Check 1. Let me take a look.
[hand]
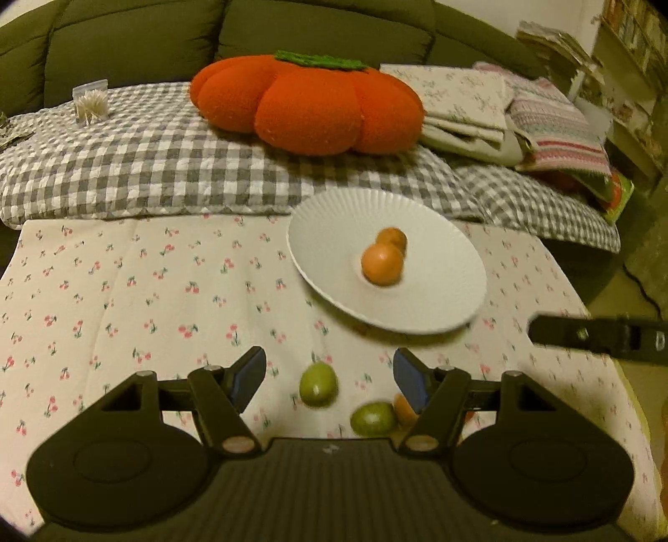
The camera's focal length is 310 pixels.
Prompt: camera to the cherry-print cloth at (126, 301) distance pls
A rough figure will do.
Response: 10 in

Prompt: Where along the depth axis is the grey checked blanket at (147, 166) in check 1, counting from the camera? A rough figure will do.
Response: 12 in

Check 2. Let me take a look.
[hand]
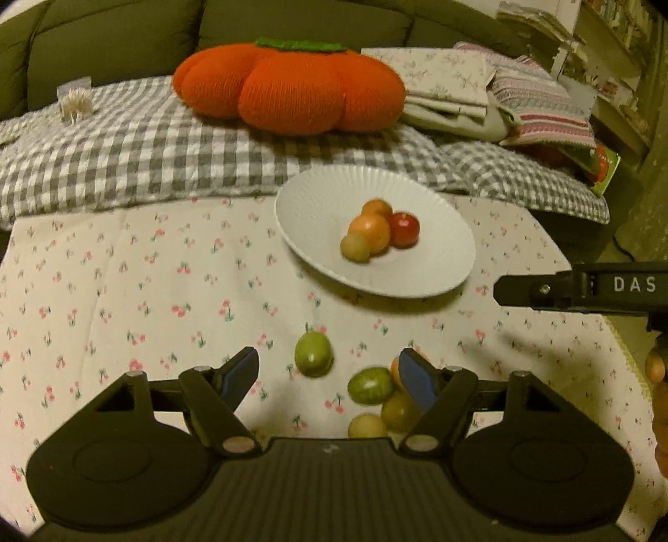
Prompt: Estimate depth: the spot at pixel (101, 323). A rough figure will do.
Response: 8 in

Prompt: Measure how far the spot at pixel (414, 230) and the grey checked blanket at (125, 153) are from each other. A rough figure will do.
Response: 14 in

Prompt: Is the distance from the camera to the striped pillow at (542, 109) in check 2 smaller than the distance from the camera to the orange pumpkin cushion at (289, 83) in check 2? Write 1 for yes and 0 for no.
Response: 0

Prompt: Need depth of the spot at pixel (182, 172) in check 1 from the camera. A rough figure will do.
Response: 13 in

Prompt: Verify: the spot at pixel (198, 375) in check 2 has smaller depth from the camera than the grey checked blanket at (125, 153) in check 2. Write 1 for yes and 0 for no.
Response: 1

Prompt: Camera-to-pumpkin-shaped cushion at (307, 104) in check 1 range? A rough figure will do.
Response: 12 in

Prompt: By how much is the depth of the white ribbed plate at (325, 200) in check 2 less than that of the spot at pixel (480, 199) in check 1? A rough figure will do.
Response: 6 in

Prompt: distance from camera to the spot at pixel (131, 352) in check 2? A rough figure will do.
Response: 8 in

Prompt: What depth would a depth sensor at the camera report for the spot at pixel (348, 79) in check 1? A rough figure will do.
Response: 14 in

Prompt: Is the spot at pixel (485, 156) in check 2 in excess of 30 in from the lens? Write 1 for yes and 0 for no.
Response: 0

